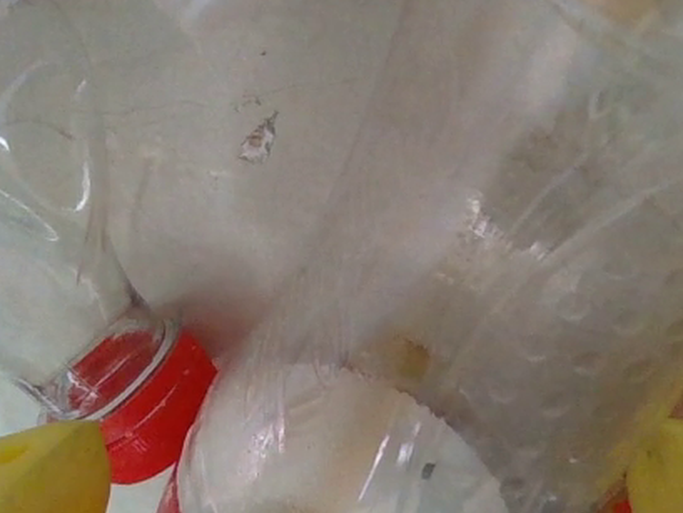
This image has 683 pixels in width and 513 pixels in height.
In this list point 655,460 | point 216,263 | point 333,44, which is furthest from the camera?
point 216,263

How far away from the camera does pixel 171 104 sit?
0.120 metres

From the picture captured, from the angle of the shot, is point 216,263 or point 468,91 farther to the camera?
point 216,263

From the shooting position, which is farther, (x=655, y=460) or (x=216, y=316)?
(x=216, y=316)

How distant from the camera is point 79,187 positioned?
0.128 metres

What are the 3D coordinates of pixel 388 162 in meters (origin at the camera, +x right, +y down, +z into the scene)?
(0.008, -0.017, 0.115)

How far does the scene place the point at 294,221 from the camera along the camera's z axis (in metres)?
0.127

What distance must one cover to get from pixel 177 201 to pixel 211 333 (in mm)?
31

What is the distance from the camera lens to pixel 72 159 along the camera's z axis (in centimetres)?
12.6

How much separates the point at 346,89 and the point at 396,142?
1.3 cm

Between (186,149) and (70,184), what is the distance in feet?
0.078

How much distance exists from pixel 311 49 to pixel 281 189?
2.7 centimetres

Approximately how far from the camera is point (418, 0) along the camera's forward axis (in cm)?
10.4

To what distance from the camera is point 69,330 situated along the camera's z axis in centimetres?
12.5

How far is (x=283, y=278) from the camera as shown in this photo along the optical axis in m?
0.133

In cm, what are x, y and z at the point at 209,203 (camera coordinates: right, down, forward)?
(-2.6, -1.1, 12.8)

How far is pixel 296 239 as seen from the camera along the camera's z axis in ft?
0.423
